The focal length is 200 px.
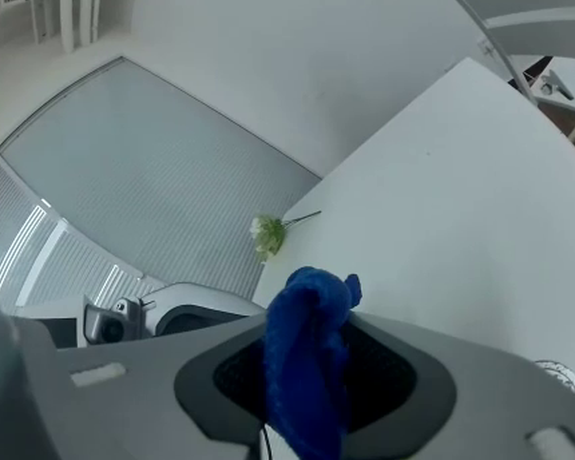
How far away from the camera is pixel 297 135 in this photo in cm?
123.3

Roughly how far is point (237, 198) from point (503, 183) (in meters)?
1.092

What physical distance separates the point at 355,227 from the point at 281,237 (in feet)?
1.208

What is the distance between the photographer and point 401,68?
0.759 m

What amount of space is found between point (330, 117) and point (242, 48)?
66.0cm

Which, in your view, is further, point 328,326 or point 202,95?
point 202,95

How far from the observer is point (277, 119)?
118.5 cm

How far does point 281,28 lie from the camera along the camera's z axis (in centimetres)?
78.0

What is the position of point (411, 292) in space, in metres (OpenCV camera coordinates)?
(0.124, 0.066, 0.179)

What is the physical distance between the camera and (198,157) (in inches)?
42.19

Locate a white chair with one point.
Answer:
(560, 3)

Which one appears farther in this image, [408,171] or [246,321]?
[408,171]

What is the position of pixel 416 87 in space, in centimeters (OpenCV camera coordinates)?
(67.7, -77.9, 80.1)

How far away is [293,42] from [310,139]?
0.590 meters

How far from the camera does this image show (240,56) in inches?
37.20

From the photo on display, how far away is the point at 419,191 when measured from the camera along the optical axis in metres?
0.223

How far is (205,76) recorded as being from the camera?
3.529 ft

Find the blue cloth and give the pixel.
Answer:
(308,364)

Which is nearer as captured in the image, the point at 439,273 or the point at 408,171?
the point at 439,273
